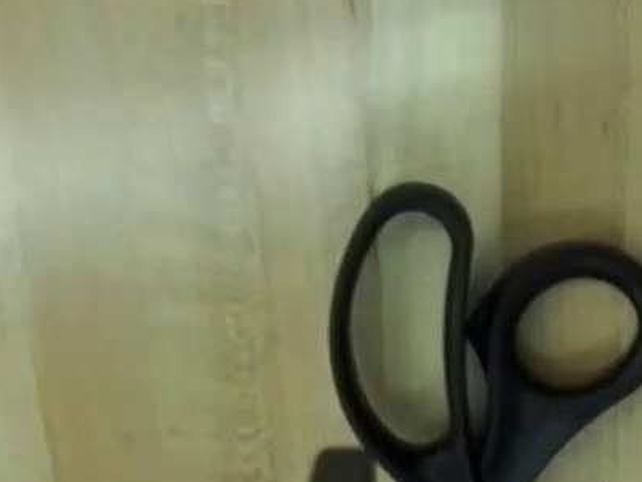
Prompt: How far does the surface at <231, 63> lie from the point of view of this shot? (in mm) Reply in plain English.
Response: The surface at <231, 63> appears at a camera distance of 253 mm.

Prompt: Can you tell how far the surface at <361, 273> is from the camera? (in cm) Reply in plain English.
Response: The distance between the lens and the surface at <361, 273> is 25.9 cm.

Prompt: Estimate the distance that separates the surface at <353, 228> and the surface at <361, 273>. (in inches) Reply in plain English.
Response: A string stretched from the surface at <353, 228> to the surface at <361, 273> would measure 0.4 in.

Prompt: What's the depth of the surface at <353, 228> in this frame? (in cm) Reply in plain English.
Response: Seen from the camera, the surface at <353, 228> lies at a depth of 25.7 cm.

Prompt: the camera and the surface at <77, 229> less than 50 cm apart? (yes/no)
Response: yes

